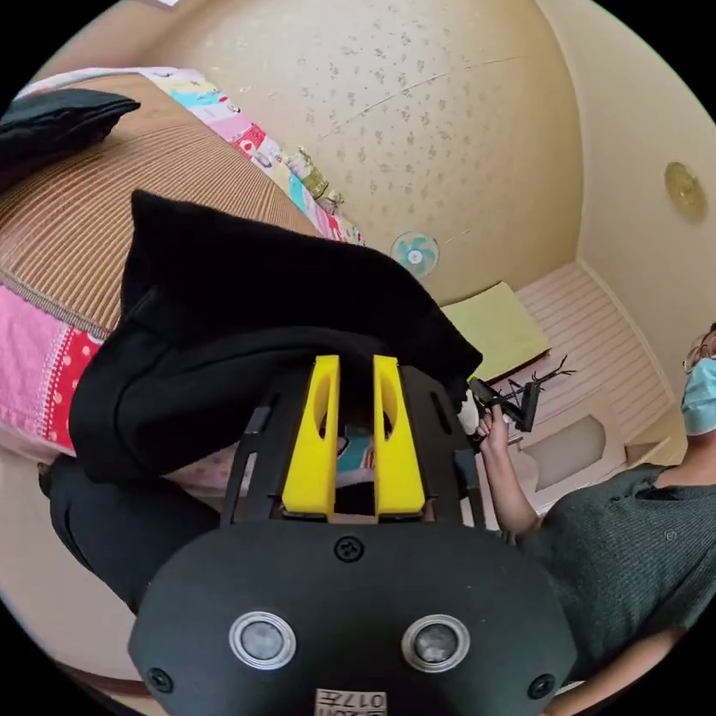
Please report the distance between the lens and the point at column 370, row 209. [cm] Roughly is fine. roughly 194 cm
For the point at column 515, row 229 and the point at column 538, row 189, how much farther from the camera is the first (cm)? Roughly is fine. roughly 45 cm
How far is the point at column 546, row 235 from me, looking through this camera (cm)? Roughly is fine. roughly 233 cm
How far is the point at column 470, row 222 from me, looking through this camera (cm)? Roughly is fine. roughly 216 cm
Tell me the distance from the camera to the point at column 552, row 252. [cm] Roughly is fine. roughly 255 cm
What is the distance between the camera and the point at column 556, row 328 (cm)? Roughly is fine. roughly 264 cm
